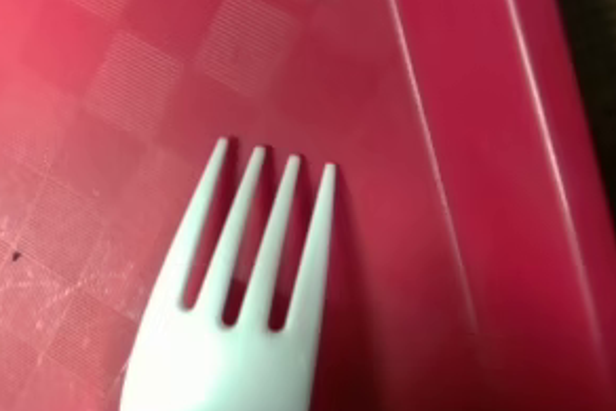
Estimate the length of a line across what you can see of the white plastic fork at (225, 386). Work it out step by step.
Real size ~ 2.5 cm
Opposite edges: (125, 369), (308, 400)
Apparent size = sqrt((308 - 125)**2 + (400 - 369)**2) = 186 px
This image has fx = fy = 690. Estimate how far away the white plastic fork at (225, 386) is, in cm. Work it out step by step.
Depth = focal length * real size / apparent size = 690 * 2.5 / 186 = 9.3 cm
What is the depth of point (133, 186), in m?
0.10
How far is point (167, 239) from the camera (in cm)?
10.3
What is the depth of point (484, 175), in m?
0.09
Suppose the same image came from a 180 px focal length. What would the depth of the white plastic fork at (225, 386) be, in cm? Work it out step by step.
Depth = focal length * real size / apparent size = 180 * 2.5 / 186 = 2.4 cm
